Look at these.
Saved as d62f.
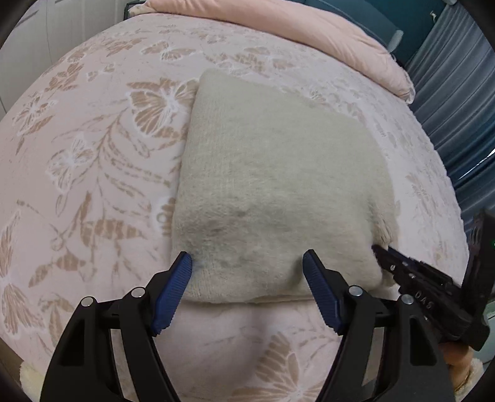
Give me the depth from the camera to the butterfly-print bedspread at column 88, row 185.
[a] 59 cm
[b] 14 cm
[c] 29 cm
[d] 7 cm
[b]

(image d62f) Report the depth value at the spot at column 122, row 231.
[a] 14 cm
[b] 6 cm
[a]

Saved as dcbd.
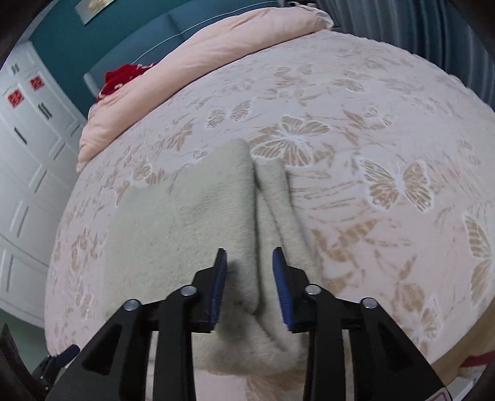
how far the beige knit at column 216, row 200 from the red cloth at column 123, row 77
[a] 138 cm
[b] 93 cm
[a]

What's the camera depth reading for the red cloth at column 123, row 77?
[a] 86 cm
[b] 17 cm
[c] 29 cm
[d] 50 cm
[a]

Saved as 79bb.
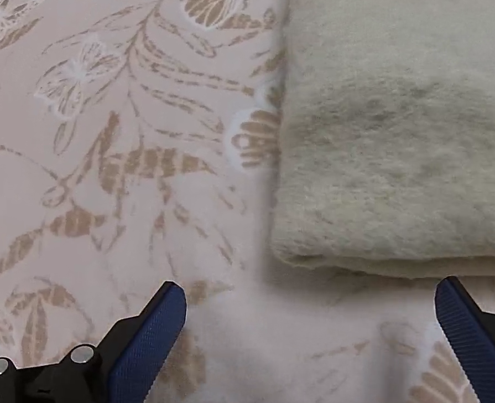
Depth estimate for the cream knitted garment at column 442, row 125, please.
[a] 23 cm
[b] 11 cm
[b]

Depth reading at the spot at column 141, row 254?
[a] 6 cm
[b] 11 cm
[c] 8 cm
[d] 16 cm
[d]

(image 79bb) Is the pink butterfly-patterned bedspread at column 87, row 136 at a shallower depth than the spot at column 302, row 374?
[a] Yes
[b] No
[b]

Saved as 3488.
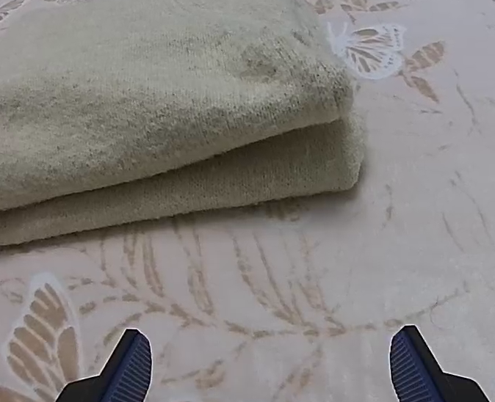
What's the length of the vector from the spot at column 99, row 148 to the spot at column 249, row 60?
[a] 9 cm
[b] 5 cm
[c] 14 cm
[a]

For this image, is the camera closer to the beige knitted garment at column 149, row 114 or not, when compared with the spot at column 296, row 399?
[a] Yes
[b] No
[b]

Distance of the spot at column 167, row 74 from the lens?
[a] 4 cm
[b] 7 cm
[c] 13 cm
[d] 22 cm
[d]

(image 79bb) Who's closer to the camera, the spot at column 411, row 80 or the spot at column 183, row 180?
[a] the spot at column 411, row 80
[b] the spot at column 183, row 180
[a]

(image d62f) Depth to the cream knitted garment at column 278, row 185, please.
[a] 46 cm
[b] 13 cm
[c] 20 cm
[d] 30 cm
[b]

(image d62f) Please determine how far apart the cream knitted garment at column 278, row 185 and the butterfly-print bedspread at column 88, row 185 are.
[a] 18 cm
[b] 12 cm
[a]

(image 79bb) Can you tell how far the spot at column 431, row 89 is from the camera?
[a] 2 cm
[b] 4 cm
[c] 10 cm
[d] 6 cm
[c]

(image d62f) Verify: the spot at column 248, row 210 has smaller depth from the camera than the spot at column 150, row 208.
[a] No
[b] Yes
[b]

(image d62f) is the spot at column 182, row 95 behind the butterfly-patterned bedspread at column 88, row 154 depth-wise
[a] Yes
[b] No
[a]

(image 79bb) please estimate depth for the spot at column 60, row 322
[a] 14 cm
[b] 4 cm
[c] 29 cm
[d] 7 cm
[a]

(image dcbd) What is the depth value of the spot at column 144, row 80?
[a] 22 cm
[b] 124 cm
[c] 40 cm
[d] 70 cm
[d]

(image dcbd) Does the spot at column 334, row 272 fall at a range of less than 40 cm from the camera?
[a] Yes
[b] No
[a]

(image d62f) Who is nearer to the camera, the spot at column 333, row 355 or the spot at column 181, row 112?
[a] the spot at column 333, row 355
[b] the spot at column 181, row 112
[a]

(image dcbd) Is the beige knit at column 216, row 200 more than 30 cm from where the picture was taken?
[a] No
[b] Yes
[a]

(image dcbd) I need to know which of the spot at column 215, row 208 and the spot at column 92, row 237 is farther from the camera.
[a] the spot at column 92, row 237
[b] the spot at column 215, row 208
[a]

